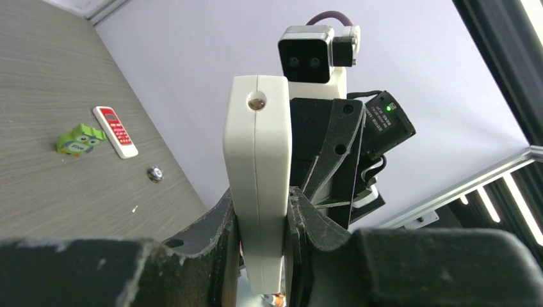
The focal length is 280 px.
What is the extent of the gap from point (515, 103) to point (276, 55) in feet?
2.33

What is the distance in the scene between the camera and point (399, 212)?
853mm

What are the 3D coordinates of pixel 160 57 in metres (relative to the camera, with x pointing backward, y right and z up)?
(-0.854, -0.345, 0.302)

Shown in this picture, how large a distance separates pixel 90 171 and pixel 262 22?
1.986 ft

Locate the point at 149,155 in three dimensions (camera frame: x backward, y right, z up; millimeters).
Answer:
(-735, -325, -4)

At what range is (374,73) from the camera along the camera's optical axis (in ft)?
2.65

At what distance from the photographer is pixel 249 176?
8.6 cm

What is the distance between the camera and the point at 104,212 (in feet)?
1.67

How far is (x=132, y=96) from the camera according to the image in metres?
0.82

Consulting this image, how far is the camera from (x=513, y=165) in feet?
2.59

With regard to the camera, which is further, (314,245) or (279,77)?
(279,77)

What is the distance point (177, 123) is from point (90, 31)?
1.153 ft

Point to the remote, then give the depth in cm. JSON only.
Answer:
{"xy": [256, 141], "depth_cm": 7.8}

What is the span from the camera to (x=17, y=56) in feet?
1.68

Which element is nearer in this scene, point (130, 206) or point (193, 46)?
point (130, 206)

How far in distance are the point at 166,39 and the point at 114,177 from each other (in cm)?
48.2

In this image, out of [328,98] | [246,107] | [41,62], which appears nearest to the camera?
[246,107]

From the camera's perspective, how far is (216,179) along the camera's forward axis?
889 millimetres
